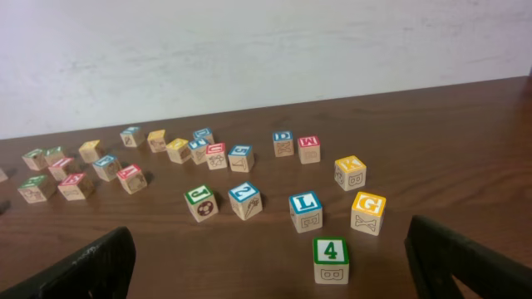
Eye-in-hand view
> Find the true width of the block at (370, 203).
Around 3.1 cm across.
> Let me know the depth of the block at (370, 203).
28.8 cm or so.
